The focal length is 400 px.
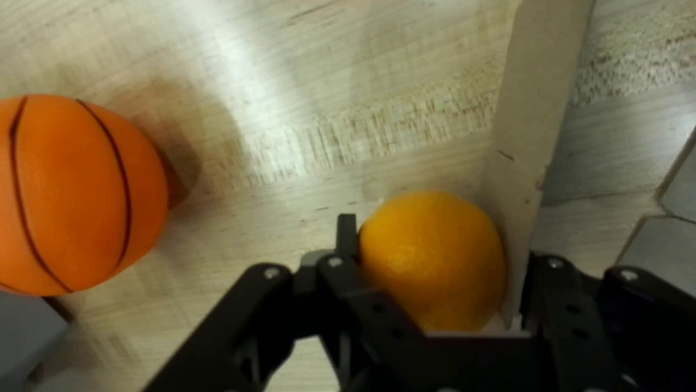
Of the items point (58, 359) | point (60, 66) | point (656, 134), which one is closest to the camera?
point (656, 134)

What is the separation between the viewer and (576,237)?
0.168m

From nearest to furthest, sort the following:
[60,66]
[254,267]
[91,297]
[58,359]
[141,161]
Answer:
[254,267]
[141,161]
[60,66]
[91,297]
[58,359]

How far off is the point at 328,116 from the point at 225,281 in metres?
0.119

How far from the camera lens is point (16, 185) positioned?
14.2 centimetres

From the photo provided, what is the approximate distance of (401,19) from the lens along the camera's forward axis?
0.515 ft

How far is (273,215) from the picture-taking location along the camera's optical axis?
208 millimetres

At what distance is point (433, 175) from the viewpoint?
175 mm

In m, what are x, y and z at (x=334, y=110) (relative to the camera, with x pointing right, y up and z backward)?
(-0.006, 0.038, -0.178)

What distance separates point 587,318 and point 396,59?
0.115 meters

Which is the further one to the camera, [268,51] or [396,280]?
[268,51]

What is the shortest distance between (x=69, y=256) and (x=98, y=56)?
0.356 ft

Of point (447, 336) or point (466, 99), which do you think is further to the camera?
point (466, 99)

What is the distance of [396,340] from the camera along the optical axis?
8.3cm

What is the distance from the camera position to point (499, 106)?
15.2 cm

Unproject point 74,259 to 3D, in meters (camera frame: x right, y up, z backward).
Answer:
(-0.107, -0.025, -0.156)

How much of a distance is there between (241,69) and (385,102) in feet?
0.228

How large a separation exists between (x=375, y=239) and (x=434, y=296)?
0.027 metres

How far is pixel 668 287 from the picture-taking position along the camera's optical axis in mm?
111

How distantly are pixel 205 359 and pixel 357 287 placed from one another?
4.0 centimetres

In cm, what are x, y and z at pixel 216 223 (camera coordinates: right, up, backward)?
(-7.3, -1.5, -22.0)

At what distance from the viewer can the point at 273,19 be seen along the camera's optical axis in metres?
0.172

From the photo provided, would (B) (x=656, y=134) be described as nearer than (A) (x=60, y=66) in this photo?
Yes
